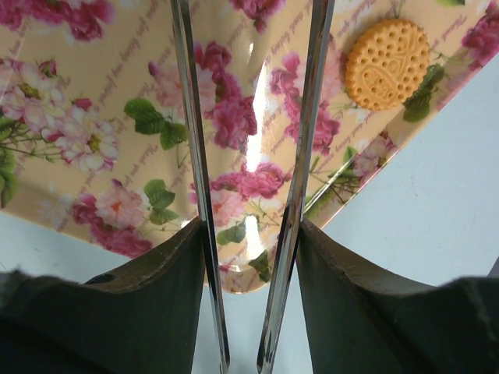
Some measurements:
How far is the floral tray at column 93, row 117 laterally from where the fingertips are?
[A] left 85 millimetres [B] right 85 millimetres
A
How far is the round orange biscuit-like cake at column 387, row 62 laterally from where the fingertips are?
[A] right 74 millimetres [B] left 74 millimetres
A
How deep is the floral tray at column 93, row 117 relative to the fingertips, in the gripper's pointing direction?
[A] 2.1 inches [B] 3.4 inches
A
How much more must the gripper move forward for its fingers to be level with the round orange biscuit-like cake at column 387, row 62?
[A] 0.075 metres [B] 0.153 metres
A
